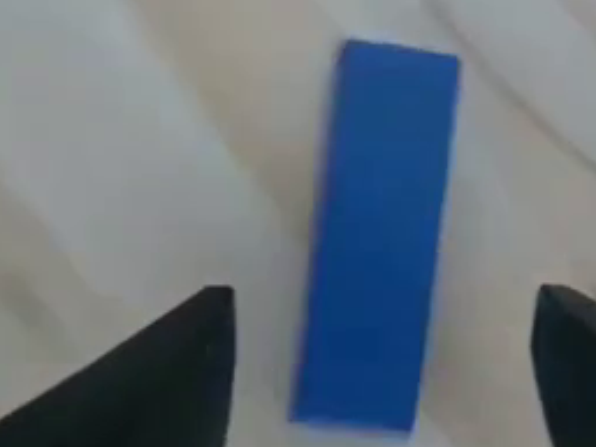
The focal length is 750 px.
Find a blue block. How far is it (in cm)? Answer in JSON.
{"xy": [383, 179], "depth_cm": 14.9}
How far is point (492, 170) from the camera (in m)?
0.162
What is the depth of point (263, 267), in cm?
16.1
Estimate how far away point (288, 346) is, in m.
0.160
